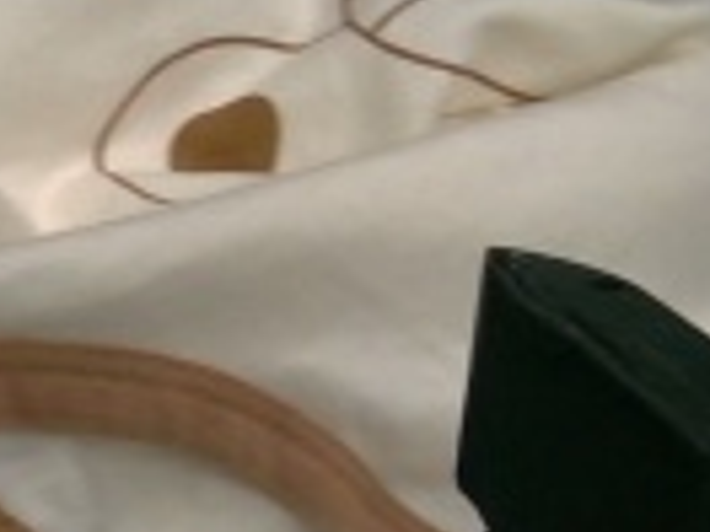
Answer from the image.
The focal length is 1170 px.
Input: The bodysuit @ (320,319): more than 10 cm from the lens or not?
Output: Yes.
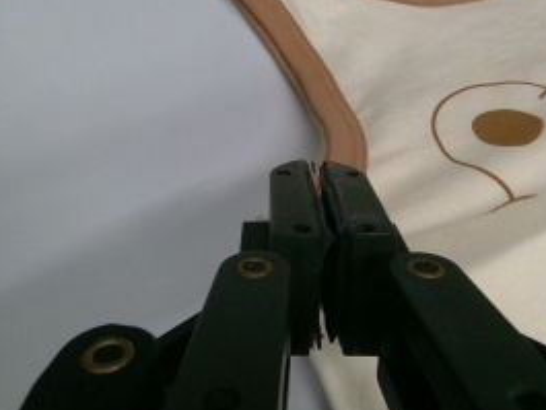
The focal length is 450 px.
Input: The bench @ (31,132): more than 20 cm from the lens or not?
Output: No.
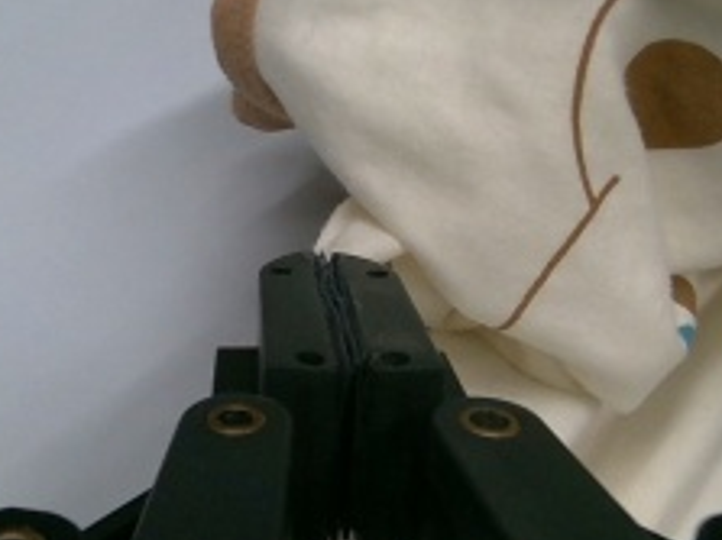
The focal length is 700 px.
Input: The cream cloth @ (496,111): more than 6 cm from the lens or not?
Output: Yes.
